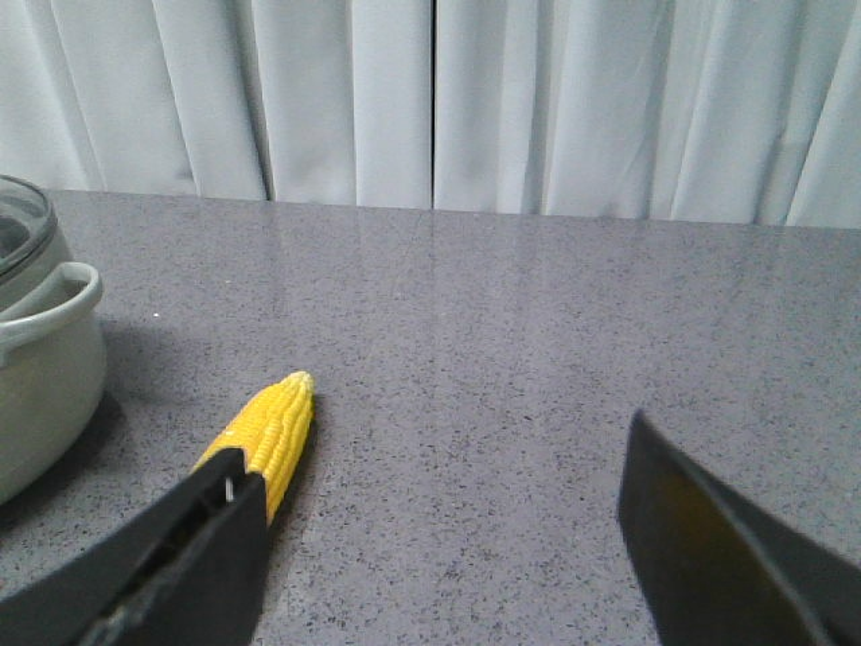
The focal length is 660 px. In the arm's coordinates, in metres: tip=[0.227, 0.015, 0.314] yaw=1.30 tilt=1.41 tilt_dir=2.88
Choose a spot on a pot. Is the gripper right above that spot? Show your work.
Pot: at (41, 378)
Spot straight below the gripper: below the image
Gap right in the image ≈ -0.219 m
Gap up in the image ≈ 0.211 m
Image right, in the arm's axes = (cos(yaw), sin(yaw)) = (cos(1.30), sin(1.30)) = (0.267, 0.964)
Image up, in the arm's axes = (-sin(yaw), cos(yaw)) = (-0.964, 0.267)
Move = gap right · image right + gap up · image up = -0.219 · (0.267, 0.964) + 0.211 · (-0.964, 0.267) = (-0.262, -0.155) m
Goal = tip + move = (0.227, 0.015) + (-0.262, -0.155) = (-0.035, -0.140) m
Length of the move = √((-0.262)² + (-0.155)²) = 0.304 m
Lined up (within 0.02 m)? 0.304 ≥ 0.02, so no
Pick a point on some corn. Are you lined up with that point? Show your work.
Corn: at (271, 435)
Spot straight below the gripper: below the image
Gap right in the image ≈ -0.100 m
Gap up in the image ≈ 0.206 m
Image right, in the arm's axes = (cos(yaw), sin(yaw)) = (cos(1.30), sin(1.30)) = (0.267, 0.964)
Image up, in the arm's axes = (-sin(yaw), cos(yaw)) = (-0.964, 0.267)
Move = gap right · image right + gap up · image up = -0.100 · (0.267, 0.964) + 0.206 · (-0.964, 0.267) = (-0.225, -0.041) m
Goal = tip + move = (0.227, 0.015) + (-0.225, -0.041) = (0.002, -0.026) m
Length of the move = √((-0.225)² + (-0.041)²) = 0.229 m
Lined up (within 0.02 m)? 0.229 ≥ 0.02, so no
